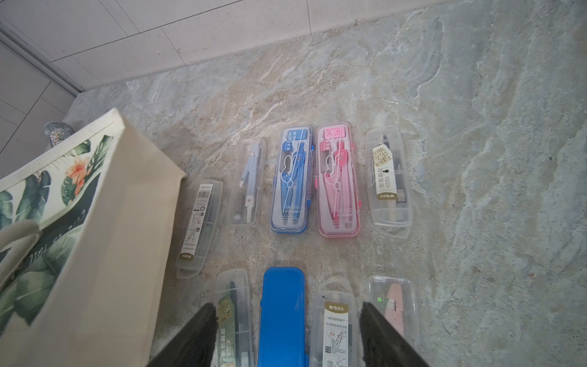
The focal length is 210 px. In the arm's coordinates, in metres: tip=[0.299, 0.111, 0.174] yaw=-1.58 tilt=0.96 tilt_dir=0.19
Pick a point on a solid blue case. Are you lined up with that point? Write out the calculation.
Solid blue case: pixel (282, 334)
Where the gripper would land if lowered vertically: (325, 307)
Error right in the image ≈ -0.049 m
Error up in the image ≈ -0.024 m
Image right, in the arm's axes = (cos(yaw), sin(yaw)) = (cos(-1.58), sin(-1.58)) = (-0.009, -1.000)
Image up, in the arm's axes = (-sin(yaw), cos(yaw)) = (1.000, -0.009)
Move = error right · image right + error up · image up = -0.049 · (-0.009, -1.000) + (-0.024) · (1.000, -0.009) = (-0.024, 0.049) m
Goal = tip + move = (0.299, 0.111) + (-0.024, 0.049) = (0.275, 0.160) m
Distance to move = √((-0.024)² + 0.049²) = 0.055 m
Lined up (within 0.02 m)? 0.055 ≥ 0.02, so no
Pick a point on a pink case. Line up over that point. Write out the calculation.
Pink case: pixel (339, 203)
Where the gripper would land if lowered vertically: (325, 307)
Error right in the image ≈ 0.028 m
Error up in the image ≈ 0.110 m
Image right, in the arm's axes = (cos(yaw), sin(yaw)) = (cos(-1.58), sin(-1.58)) = (-0.009, -1.000)
Image up, in the arm's axes = (-sin(yaw), cos(yaw)) = (1.000, -0.009)
Move = error right · image right + error up · image up = 0.028 · (-0.009, -1.000) + 0.110 · (1.000, -0.009) = (0.110, -0.029) m
Goal = tip + move = (0.299, 0.111) + (0.110, -0.029) = (0.409, 0.082) m
Distance to move = √(0.110² + (-0.029)²) = 0.114 m
Lined up to begin with (within 0.02 m)? 0.114 ≥ 0.02, so no
